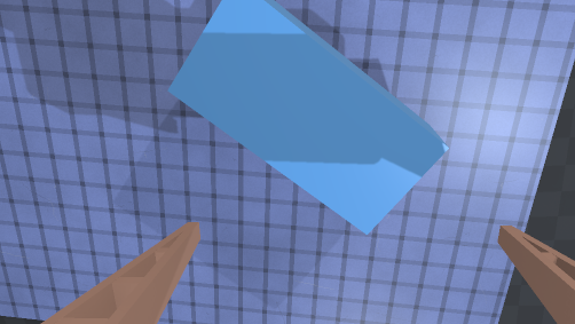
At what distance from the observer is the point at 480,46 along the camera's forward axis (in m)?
0.190

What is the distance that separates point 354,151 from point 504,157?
0.092 m

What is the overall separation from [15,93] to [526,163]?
0.279m

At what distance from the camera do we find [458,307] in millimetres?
238

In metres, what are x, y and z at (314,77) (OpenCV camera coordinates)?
(0.011, -0.034, 0.164)

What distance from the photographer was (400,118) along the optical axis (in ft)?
0.540

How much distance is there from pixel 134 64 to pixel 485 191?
0.653ft

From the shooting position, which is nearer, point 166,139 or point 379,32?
point 379,32

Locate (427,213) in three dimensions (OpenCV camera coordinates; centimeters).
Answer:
(7.9, 2.9, 22.1)

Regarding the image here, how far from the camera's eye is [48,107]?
231 mm

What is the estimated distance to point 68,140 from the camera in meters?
0.236

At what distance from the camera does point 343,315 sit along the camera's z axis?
9.87 inches

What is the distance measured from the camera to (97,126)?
0.231m

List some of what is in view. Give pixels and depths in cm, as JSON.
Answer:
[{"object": "block", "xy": [305, 108], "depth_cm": 16.8}]

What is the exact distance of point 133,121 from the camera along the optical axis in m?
0.227

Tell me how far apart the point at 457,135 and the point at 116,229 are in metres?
0.207

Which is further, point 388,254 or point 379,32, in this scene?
point 388,254

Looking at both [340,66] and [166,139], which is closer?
[340,66]
